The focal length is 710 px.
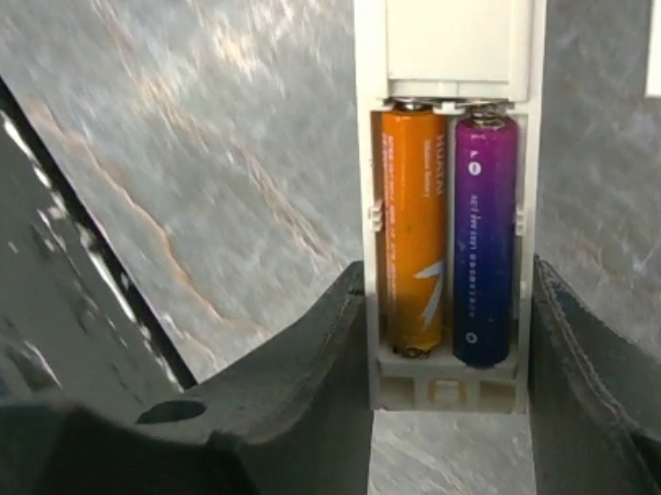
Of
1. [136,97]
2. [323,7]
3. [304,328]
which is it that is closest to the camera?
[304,328]

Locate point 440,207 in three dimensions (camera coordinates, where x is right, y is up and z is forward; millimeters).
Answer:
(19, 7, 117)

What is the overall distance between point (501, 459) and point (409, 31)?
0.182m

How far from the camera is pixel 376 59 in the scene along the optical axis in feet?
0.361

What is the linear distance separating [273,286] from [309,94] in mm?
66

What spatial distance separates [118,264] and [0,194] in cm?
4.6

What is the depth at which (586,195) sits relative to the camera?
219mm

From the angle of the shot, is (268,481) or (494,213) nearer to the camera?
(268,481)

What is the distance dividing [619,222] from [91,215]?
178mm

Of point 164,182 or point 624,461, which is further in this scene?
point 164,182

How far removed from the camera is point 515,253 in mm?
118

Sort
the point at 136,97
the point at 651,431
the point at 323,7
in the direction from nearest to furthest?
the point at 651,431
the point at 323,7
the point at 136,97

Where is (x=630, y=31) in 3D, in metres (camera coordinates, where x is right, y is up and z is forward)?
(0.093, 0.067, 0.204)

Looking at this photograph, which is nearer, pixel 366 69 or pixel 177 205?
pixel 366 69

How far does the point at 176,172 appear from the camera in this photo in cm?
24.9

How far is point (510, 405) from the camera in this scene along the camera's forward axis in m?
0.128

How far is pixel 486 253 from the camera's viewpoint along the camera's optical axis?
0.117 m

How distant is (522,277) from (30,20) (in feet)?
0.659

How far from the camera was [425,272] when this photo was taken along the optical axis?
0.121 metres

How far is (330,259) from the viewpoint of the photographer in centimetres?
24.4

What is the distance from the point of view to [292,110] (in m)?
0.235

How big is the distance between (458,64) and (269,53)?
135mm

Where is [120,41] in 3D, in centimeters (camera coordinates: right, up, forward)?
(-6.8, 6.8, 24.3)
